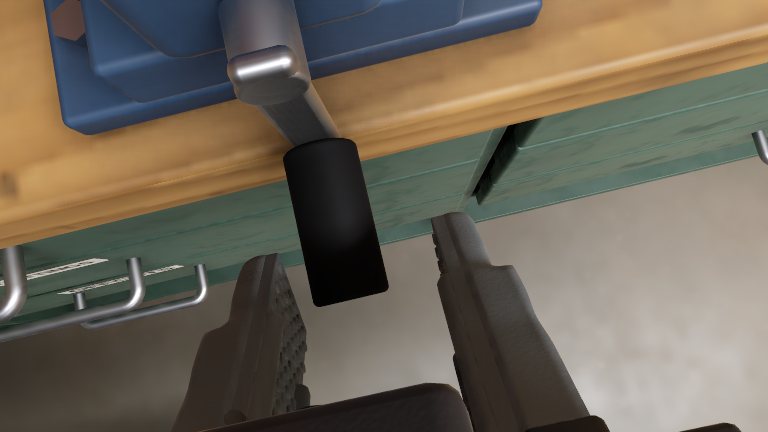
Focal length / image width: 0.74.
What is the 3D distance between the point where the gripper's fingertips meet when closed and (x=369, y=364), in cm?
91.2

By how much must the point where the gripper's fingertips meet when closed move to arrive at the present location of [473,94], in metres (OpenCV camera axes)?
(0.033, -0.055, 0.022)

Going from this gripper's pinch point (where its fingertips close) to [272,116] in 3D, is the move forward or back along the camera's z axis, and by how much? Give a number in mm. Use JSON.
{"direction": "back", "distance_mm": 25}

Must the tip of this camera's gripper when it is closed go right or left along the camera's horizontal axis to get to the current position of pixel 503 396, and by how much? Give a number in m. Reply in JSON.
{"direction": "right", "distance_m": 0.024}

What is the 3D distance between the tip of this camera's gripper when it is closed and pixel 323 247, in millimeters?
14

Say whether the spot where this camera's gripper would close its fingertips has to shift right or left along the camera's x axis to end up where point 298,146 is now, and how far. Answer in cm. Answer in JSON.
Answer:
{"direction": "left", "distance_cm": 1.9}

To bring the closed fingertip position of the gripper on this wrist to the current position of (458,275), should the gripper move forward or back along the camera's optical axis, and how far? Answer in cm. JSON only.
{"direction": "back", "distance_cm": 3.3}

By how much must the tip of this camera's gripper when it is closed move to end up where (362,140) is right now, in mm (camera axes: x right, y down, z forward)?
(-2, -42, 31)

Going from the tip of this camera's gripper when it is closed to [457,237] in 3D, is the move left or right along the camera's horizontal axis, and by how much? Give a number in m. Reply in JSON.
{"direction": "right", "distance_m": 0.023}

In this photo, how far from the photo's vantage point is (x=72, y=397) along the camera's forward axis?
1.063 metres

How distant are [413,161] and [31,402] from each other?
3.547 feet

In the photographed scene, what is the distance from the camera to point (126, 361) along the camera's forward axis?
1.064m

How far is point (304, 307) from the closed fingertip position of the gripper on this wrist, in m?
0.921

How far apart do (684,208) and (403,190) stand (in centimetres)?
82.6

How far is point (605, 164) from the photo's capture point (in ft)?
1.645

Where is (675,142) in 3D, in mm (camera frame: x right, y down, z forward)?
(241, -61, 472)

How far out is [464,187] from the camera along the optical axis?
17.52 inches

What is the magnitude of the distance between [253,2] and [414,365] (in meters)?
0.970

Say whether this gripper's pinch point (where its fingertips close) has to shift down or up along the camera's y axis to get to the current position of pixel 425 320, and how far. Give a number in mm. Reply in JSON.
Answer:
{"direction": "down", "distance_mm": 173}

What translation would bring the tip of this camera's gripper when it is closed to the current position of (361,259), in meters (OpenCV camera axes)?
(-0.001, -0.005, -0.003)
